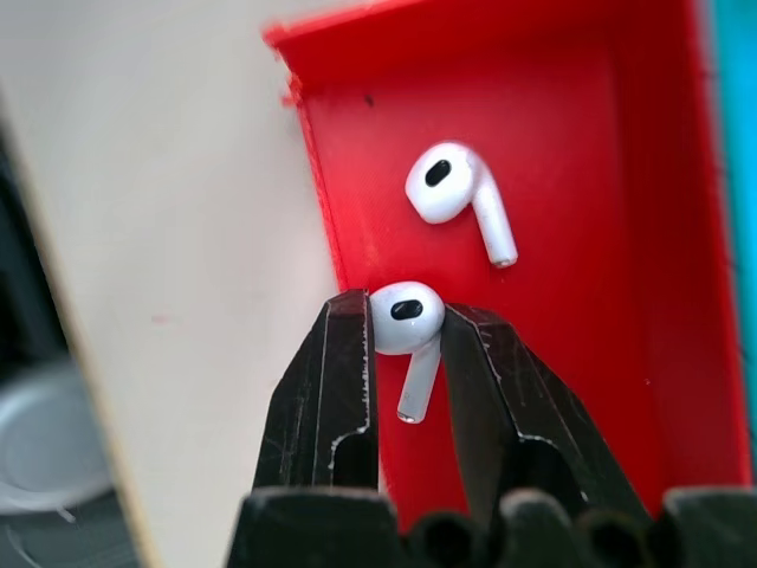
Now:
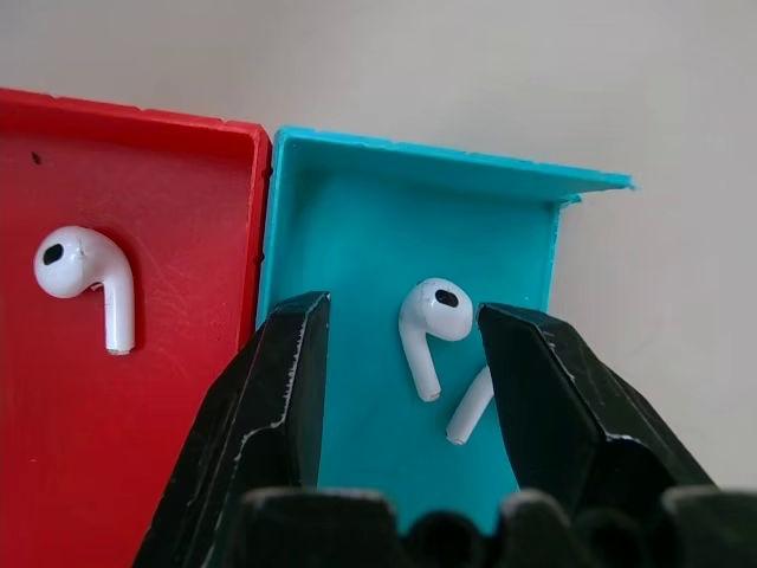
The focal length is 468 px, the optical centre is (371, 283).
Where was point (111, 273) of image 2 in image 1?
[484, 184]
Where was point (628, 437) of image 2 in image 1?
on the gripper
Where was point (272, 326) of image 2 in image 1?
on the gripper
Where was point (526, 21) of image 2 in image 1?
out of view
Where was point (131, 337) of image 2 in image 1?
[513, 245]
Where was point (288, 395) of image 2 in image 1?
on the gripper
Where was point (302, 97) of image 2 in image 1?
out of view
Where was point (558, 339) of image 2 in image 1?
on the gripper
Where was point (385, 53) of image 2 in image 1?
out of view
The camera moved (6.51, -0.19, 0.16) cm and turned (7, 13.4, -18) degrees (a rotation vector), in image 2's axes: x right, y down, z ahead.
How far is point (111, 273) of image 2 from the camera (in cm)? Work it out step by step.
Same point in image 1: (484, 184)
Lens distortion: small
Corrected for the turn = (484, 184) rotated by (-7, -13.4, 18) degrees = (388, 265)
Parallax in x = 388 - 111 = 277 px
Pixels from centre = 388 - 371 = 17 px
Depth = (focal length * move right - pixels from centre * move ahead) / parallax = (468 * 6.51 - 17 * 0.16) / 277 = (3046.68 - 2.72) / 277 = 3043.96 / 277 = 11.0 cm
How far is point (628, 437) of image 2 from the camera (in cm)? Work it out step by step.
Same point in image 1: it moves with the camera, so can't triangulate
Depth ~ 6.0 cm
